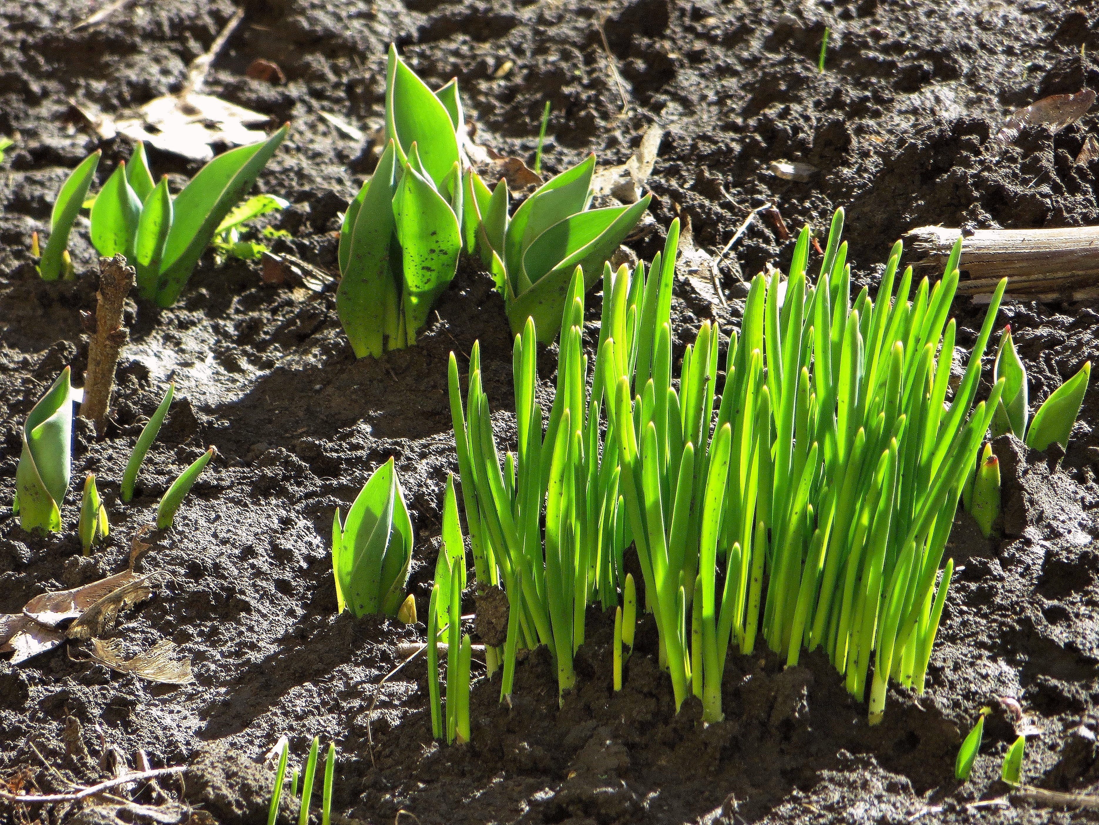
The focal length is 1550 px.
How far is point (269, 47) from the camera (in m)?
0.916
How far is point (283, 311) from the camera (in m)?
0.714
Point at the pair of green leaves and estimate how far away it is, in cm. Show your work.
Location: (402, 218)
Endpoints: (376, 356), (429, 88)
Size in pixels = √((429 - 376)² + (356 - 88)²) = 273 px
True size ≈ 11.4 cm
Distance = focal length · true size / size in pixels = 1550 · 11.4 / 273 = 64.7 cm
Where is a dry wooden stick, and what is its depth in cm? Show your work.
Location: (107, 339)
Endpoints: (96, 429), (118, 255)
Size in pixels = √((118 - 96)² + (429 - 255)²) = 175 px
True size ≈ 6.9 cm
Distance = focal length · true size / size in pixels = 1550 · 6.9 / 175 = 61.1 cm
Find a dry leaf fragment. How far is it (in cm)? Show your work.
Location: (72, 600)
Endpoints: (28, 617), (136, 575)
Size in pixels = √((136 - 28)² + (617 - 575)²) = 116 px
True size ≈ 4.2 cm
Distance = focal length · true size / size in pixels = 1550 · 4.2 / 116 = 56.1 cm
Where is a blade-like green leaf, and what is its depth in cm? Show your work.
Location: (369, 260)
Endpoints: (358, 356), (391, 141)
Size in pixels = √((391 - 358)² + (356 - 141)²) = 218 px
True size ≈ 9.0 cm
Distance = focal length · true size / size in pixels = 1550 · 9.0 / 218 = 64.0 cm
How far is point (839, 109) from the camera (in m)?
0.769
